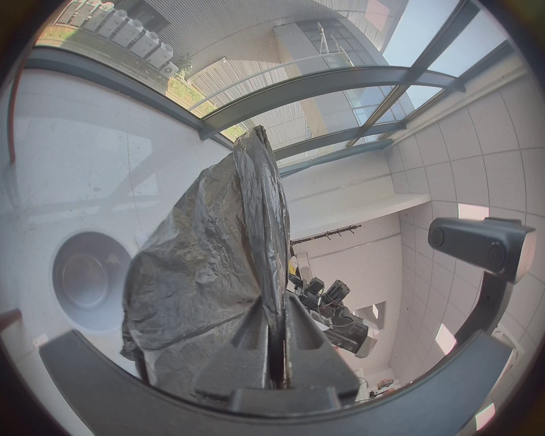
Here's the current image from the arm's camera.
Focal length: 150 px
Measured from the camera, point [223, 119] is 3.3 ft away.
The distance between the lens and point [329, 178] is 10.1 ft.
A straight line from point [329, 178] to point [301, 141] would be 4.2 ft long.
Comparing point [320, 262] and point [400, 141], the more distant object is point [320, 262].
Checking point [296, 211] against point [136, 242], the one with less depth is point [136, 242].
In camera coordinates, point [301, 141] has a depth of 7.0 ft.
